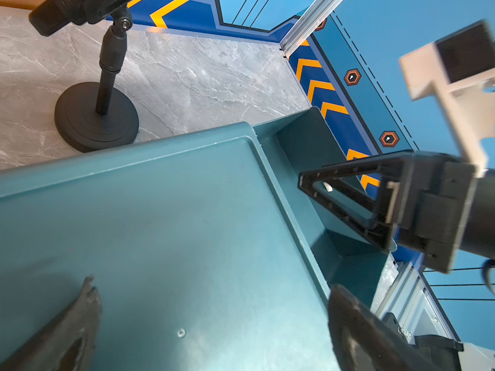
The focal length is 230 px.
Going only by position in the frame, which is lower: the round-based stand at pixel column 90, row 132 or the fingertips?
the fingertips

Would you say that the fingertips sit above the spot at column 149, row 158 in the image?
no

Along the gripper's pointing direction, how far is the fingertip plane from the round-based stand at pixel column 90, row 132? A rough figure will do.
approx. 25 cm

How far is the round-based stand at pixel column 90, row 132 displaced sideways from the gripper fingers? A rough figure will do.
left 18 cm

